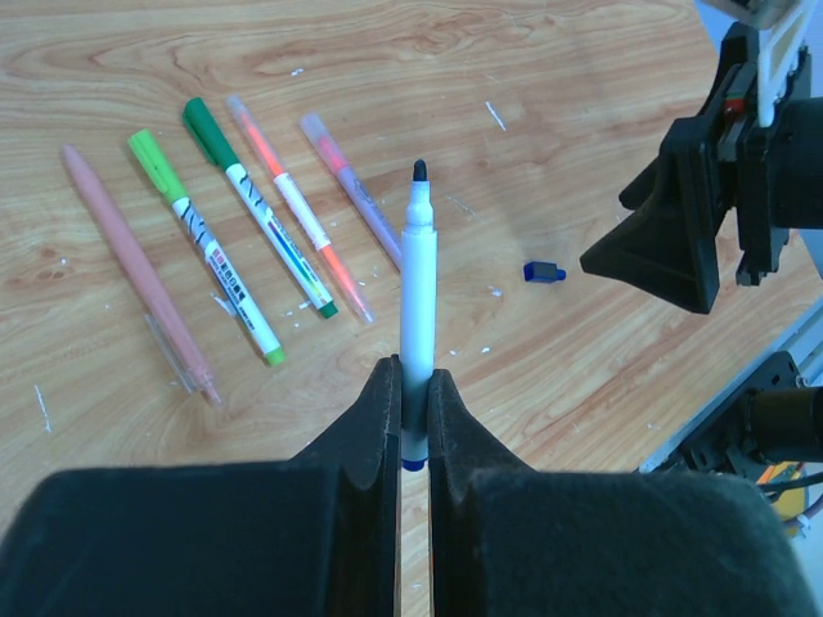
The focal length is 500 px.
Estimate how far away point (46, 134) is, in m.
0.246
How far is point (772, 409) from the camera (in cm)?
42.1
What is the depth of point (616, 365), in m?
0.397
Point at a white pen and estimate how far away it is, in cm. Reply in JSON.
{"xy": [418, 238], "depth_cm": 12.2}
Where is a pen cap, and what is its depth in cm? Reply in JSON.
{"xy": [313, 125], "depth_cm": 30.7}
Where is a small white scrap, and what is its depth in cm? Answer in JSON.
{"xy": [39, 392], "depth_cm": 22.3}
